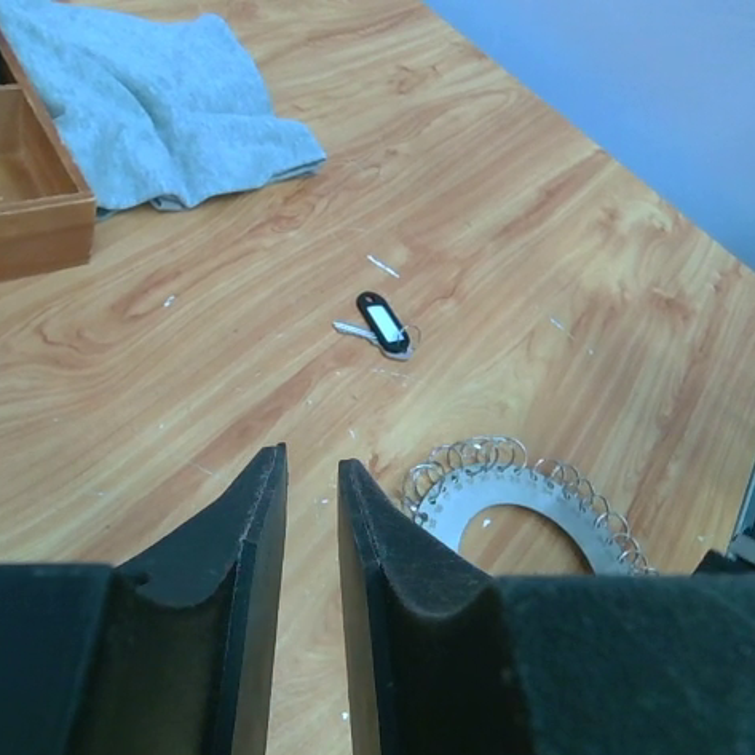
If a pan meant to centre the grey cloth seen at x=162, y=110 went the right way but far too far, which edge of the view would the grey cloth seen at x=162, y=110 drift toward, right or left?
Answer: right
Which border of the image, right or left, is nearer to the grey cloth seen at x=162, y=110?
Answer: left
